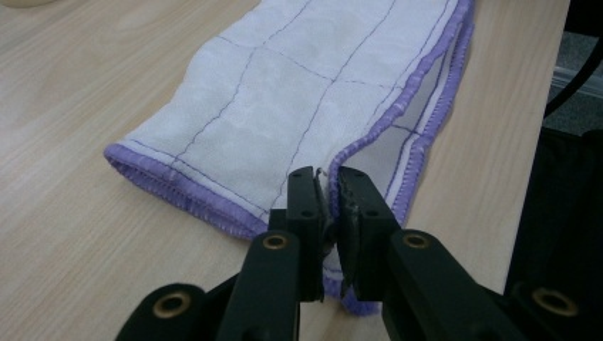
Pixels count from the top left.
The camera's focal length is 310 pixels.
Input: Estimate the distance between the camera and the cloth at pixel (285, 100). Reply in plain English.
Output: In camera coordinates, the cloth at pixel (285, 100) has a depth of 13.4 cm.
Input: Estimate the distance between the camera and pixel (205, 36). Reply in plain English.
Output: In camera coordinates, pixel (205, 36) has a depth of 20.0 cm.
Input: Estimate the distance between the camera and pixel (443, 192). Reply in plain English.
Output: In camera coordinates, pixel (443, 192) has a depth of 13.4 cm.
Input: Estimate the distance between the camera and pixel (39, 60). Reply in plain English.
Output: In camera coordinates, pixel (39, 60) has a depth of 19.4 cm.
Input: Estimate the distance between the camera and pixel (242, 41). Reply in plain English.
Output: In camera coordinates, pixel (242, 41) has a depth of 16.3 cm.
